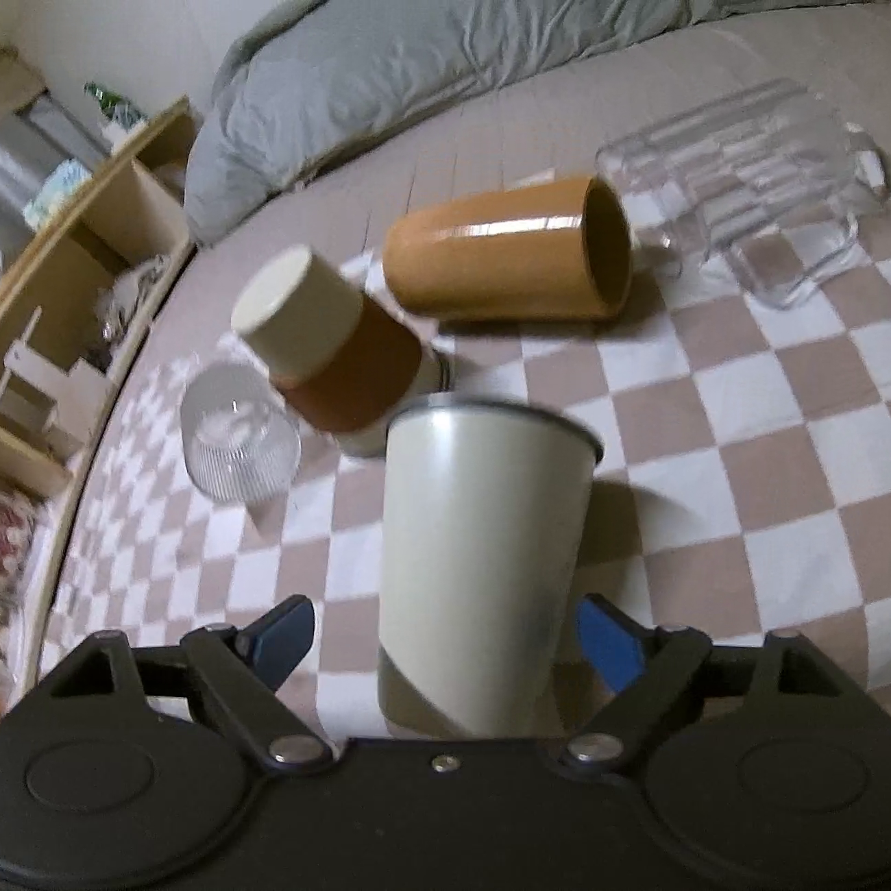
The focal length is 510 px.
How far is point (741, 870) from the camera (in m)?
0.032
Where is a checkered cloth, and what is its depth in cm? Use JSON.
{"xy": [781, 425], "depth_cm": 17.3}
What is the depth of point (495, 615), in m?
0.127
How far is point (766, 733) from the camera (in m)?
0.053
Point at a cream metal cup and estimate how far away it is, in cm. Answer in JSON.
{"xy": [480, 562], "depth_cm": 12.7}
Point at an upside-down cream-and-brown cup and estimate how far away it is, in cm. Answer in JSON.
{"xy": [330, 364], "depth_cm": 23.2}
